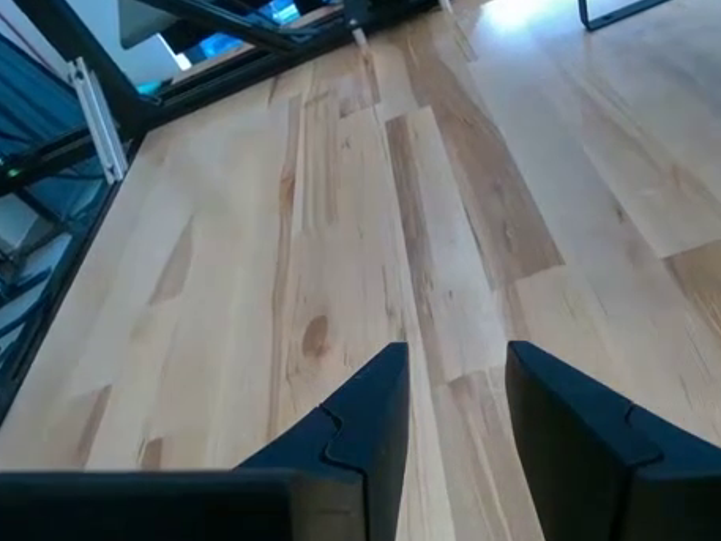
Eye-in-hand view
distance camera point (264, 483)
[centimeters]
3.5 centimeters or so.
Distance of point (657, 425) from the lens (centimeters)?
Estimated at 6.4 centimeters.
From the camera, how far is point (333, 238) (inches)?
Estimated at 14.8 inches.
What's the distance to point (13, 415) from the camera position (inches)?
Around 15.4 inches.
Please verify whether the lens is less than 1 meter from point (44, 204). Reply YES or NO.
NO
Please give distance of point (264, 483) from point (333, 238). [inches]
13.5 inches
